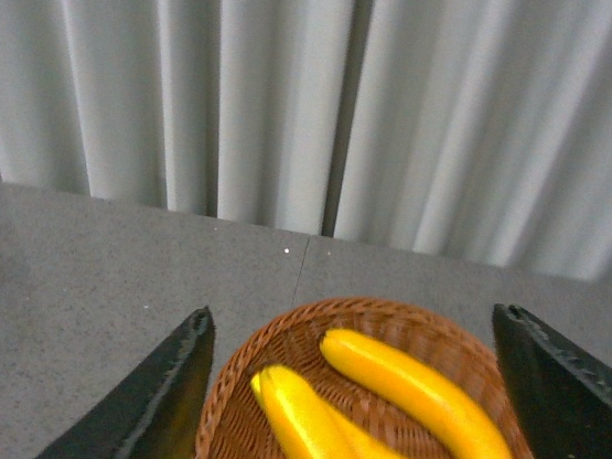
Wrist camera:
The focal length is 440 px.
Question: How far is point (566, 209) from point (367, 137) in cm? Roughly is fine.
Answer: approx. 30 cm

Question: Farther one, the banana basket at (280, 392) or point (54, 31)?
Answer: point (54, 31)

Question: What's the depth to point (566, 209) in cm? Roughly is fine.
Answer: approx. 61 cm

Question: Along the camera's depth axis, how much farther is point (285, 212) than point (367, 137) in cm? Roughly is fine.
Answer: approx. 10 cm

